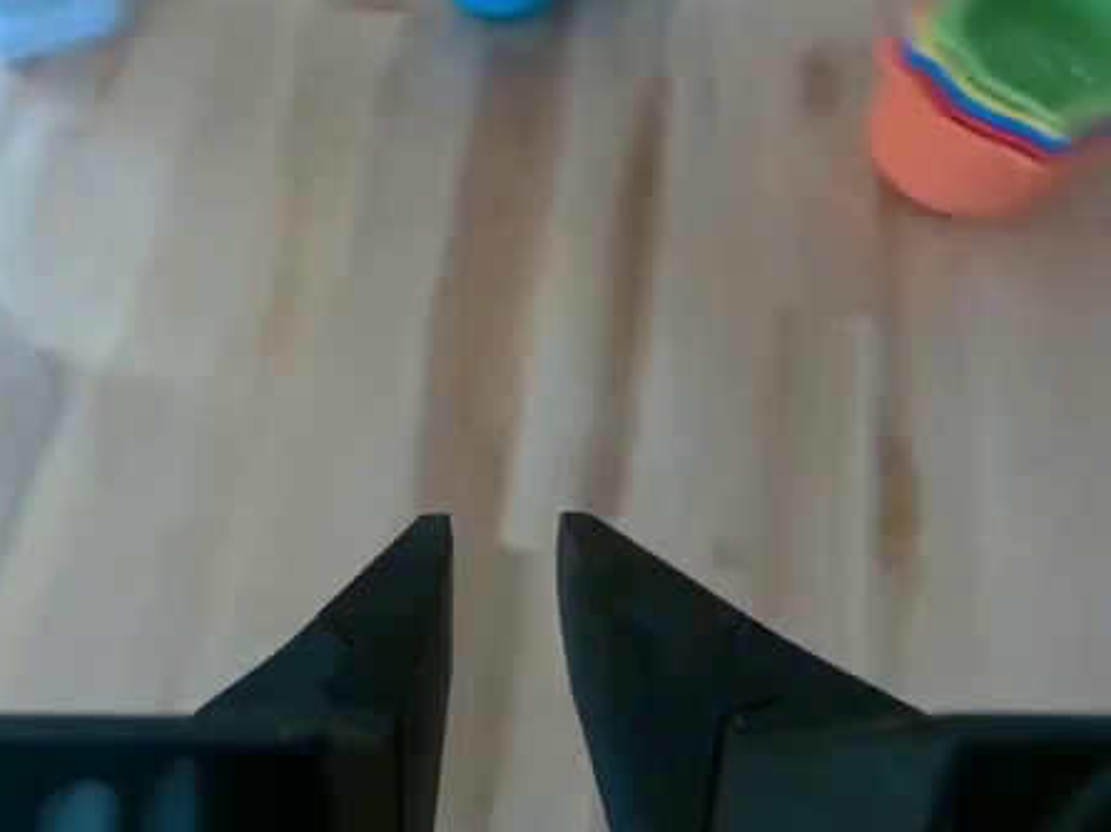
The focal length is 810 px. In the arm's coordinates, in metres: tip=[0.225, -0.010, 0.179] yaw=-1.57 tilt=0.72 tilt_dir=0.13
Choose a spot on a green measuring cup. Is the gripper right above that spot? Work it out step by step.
Green measuring cup: pixel (1084, 43)
Going straight down, the gripper lands at: (530, 658)
Offset right in the picture ~ 0.206 m
Offset up in the picture ~ 0.205 m
Picture right, in the arm's axes = (cos(yaw), sin(yaw)) = (cos(-1.57), sin(-1.57)) = (0.001, -1.000)
Picture up, in the arm's axes = (-sin(yaw), cos(yaw)) = (1.000, 0.001)
Move = offset right * picture right + offset up * picture up = 0.206 * (0.001, -1.000) + 0.205 * (1.000, 0.001) = (0.205, -0.206) m
Goal = tip + move = (0.225, -0.010) + (0.205, -0.206) = (0.430, -0.216) m
Distance to move = sqrt(0.205**2 + (-0.206)**2) = 0.291 m
Lined up (within 0.02 m)? 0.291 >= 0.02, so no
